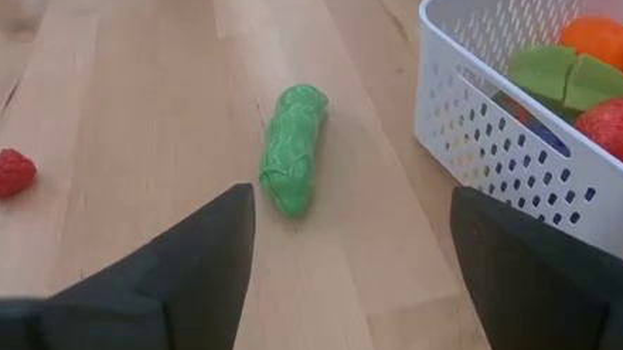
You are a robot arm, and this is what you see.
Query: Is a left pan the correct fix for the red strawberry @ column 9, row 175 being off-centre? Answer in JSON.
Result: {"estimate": "yes"}
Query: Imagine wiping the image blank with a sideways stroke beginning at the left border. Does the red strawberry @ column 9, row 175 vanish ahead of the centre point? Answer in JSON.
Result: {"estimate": "yes"}
